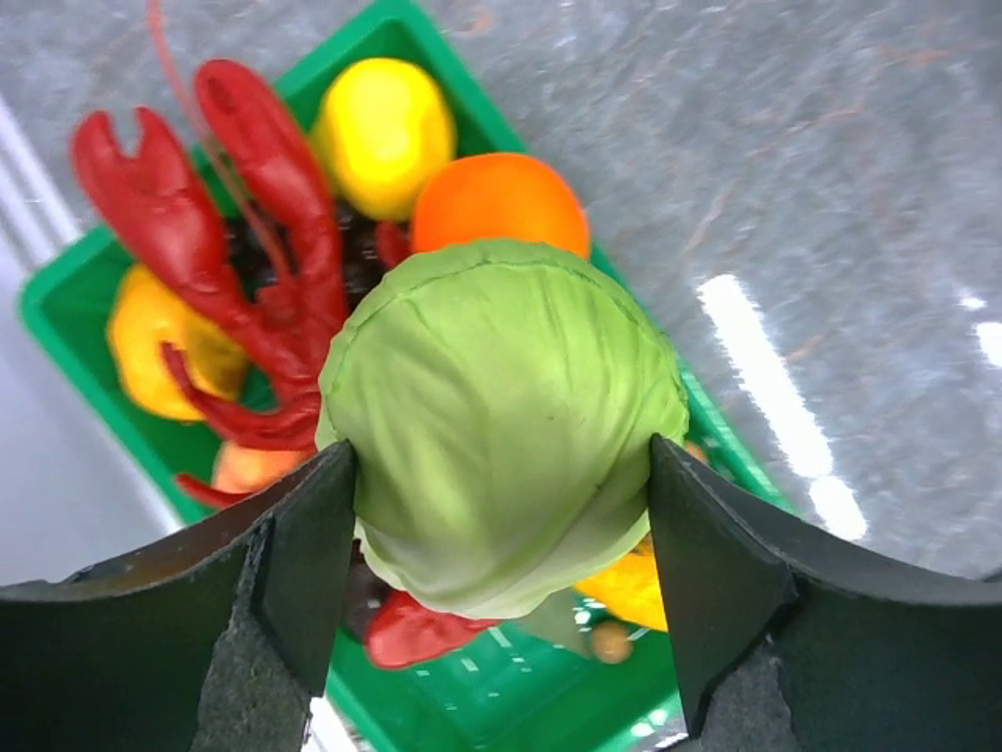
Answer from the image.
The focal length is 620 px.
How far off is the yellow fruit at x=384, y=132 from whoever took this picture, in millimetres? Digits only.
284
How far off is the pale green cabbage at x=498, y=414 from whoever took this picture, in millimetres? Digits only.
126
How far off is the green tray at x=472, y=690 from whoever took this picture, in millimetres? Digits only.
375
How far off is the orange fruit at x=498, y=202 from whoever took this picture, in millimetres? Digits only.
245
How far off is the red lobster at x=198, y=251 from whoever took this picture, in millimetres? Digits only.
271
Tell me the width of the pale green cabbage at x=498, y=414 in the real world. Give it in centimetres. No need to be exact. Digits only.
8
